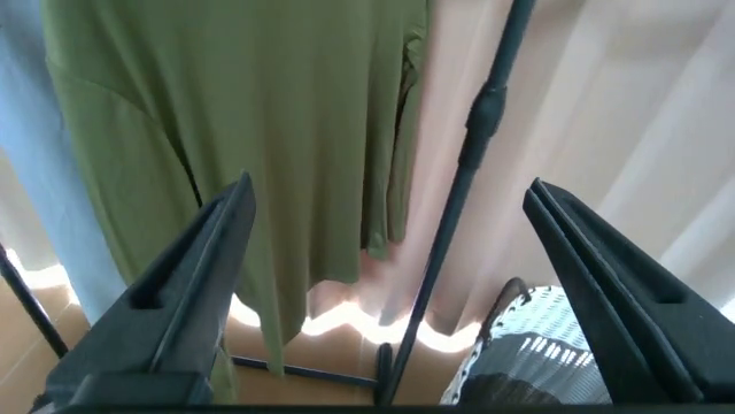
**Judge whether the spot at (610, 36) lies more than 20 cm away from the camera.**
Yes.

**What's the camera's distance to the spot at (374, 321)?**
104.9 cm.

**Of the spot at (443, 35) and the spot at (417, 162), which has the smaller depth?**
The spot at (443, 35).

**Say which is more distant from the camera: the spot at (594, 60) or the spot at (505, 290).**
The spot at (505, 290).

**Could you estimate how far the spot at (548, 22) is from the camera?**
56.4 cm.

